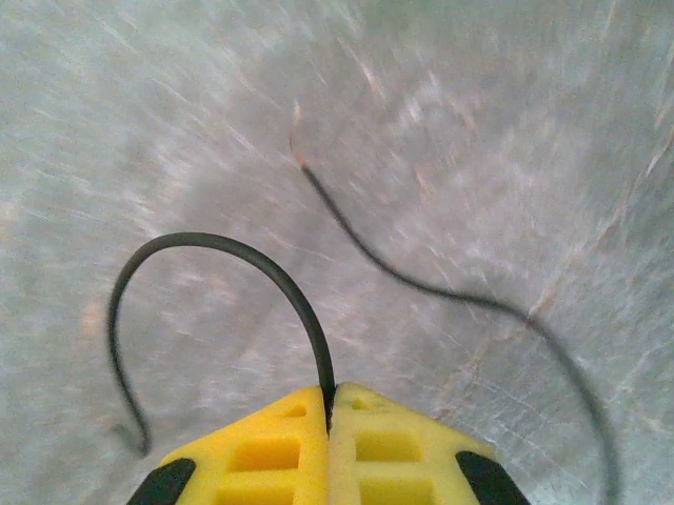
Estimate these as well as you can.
Give me the depth of the point at (x=578, y=247).
[a] 7.8 centimeters
[b] 15.6 centimeters
b
So how far is the point at (x=73, y=363) from the point at (x=409, y=124)?
[a] 37.3 centimeters
[b] 22.0 centimeters
b
Can you see whether the point at (x=73, y=363) or the point at (x=409, y=124) is farther from the camera?
[a] the point at (x=73, y=363)
[b] the point at (x=409, y=124)
a
What's the range from the camera to the point at (x=512, y=93)?
[a] 47.8 centimeters
[b] 28.5 centimeters
[c] 17.0 centimeters
[d] 80.2 centimeters
c
What distance separates the point at (x=32, y=286) from the camera?
[a] 43.9 centimeters
[b] 78.0 centimeters
[c] 13.9 centimeters
[d] 24.7 centimeters
d
